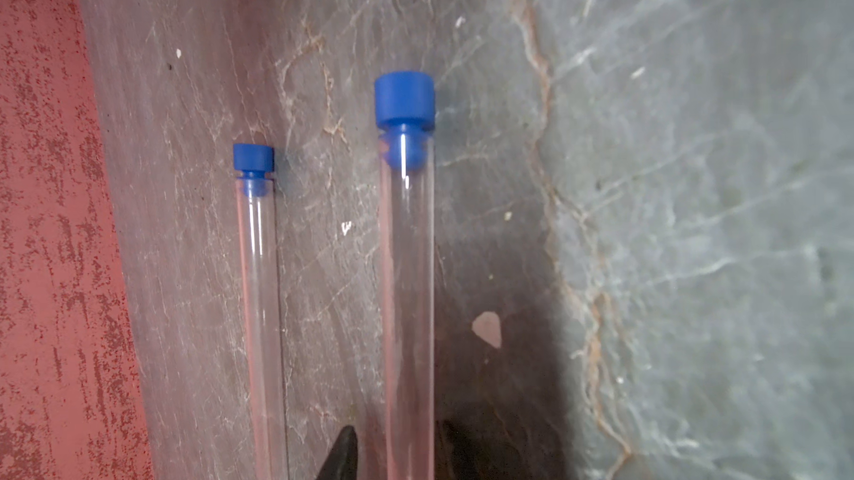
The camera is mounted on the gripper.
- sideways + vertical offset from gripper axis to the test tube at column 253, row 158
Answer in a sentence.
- The sideways and vertical offset from the gripper's axis to the test tube at column 253, row 158 is 6.2 cm to the left and 6.3 cm up.
